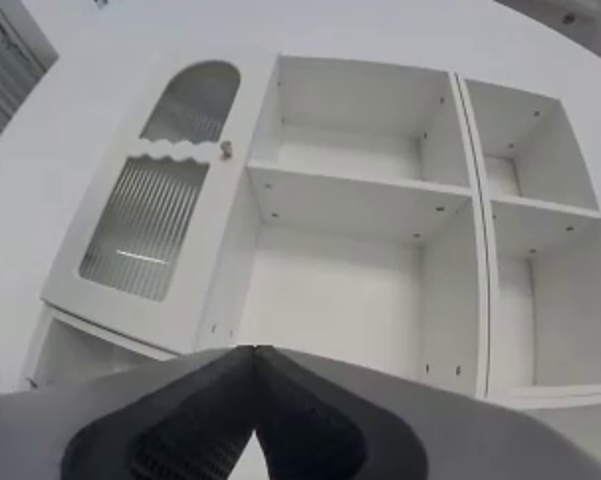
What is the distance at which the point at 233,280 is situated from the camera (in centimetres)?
53.4

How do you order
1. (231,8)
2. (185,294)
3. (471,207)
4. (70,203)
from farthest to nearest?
1. (231,8)
2. (70,203)
3. (471,207)
4. (185,294)

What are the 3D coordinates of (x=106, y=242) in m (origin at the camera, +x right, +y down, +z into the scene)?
(-0.320, 0.012, 0.437)

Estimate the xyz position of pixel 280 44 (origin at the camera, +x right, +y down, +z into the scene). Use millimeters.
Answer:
(-59, -743, 999)

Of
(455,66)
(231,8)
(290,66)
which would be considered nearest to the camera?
(290,66)

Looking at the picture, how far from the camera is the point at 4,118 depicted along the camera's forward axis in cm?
201.4

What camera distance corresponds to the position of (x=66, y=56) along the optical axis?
1.108 m

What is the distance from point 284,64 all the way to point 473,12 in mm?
1167

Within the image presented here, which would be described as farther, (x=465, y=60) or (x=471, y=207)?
(x=465, y=60)

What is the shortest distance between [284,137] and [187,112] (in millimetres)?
331

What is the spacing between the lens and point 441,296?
0.554 m

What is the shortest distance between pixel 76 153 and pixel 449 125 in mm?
1129

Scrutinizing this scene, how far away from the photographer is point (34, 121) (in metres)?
0.927

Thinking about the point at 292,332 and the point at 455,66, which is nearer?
the point at 292,332

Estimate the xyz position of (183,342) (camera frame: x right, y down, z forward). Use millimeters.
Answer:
(-154, 142, 383)

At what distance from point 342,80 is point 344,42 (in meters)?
0.505

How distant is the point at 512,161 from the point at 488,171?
0.093 metres

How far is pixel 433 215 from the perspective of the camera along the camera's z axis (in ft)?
1.806

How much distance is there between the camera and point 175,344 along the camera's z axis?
38.2 cm

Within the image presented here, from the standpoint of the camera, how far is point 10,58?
4.359 ft

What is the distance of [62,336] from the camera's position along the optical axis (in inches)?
17.05

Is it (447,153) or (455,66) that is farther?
(455,66)

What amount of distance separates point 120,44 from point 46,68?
61.7cm
